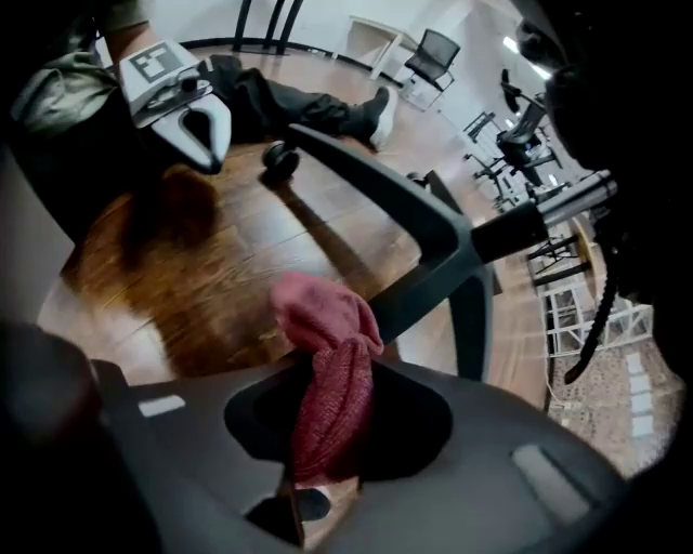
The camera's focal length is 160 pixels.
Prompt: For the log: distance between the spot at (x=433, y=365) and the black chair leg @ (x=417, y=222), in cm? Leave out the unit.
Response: 29.9

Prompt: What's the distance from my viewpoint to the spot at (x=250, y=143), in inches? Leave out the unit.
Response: 11.1

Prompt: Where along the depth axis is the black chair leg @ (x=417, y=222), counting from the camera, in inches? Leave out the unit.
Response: 7.8

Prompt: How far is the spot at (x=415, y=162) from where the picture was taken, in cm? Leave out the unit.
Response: 58.8

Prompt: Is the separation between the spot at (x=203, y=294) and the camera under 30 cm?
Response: Yes.

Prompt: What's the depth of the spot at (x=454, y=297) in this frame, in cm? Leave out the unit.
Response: 19.7

